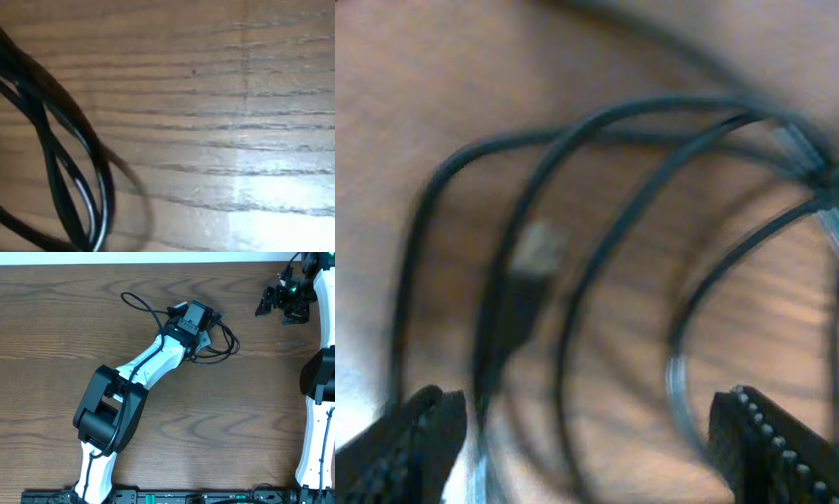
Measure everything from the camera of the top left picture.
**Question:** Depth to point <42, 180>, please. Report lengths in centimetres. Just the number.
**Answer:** 23

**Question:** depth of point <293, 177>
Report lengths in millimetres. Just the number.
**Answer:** 175

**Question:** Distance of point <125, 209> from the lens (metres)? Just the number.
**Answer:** 0.22

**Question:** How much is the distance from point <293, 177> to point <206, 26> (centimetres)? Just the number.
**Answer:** 6

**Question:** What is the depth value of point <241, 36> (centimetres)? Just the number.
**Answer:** 16

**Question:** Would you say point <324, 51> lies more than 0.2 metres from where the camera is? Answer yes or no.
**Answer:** no

